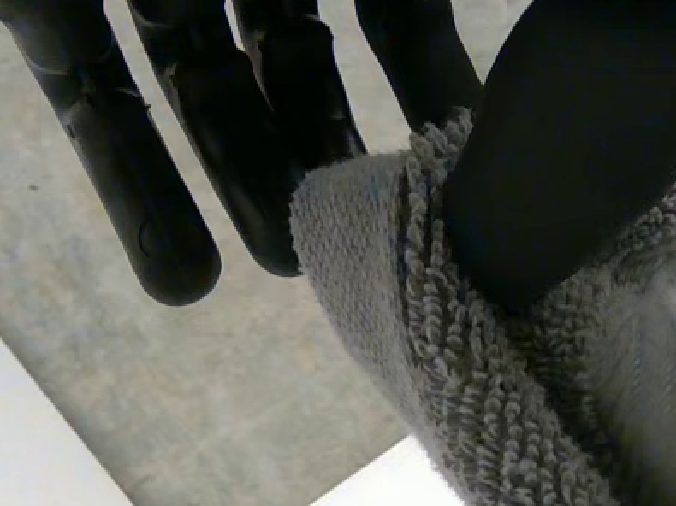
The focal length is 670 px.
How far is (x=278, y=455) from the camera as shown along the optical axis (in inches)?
30.52

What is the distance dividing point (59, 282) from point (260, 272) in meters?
0.217

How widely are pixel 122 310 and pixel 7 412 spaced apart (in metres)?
0.155

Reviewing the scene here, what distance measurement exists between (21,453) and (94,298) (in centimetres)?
18.2

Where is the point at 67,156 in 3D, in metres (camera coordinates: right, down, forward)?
(-0.286, -0.102, 0.730)

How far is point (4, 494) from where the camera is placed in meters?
0.566

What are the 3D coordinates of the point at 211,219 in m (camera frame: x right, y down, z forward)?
(-0.138, -0.036, 0.749)

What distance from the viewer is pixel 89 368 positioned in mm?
749

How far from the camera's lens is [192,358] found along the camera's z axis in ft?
2.489

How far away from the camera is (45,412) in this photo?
71.5 centimetres

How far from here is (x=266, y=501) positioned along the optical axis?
0.778m

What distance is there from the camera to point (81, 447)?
28.99 inches

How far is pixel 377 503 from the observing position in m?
0.684

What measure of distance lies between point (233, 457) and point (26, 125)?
1.397 feet

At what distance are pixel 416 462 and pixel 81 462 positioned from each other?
1.172ft

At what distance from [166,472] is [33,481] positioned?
176 mm

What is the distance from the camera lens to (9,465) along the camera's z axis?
599 mm

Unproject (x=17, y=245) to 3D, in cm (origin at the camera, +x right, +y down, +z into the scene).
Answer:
(-34.1, -0.8, 73.2)
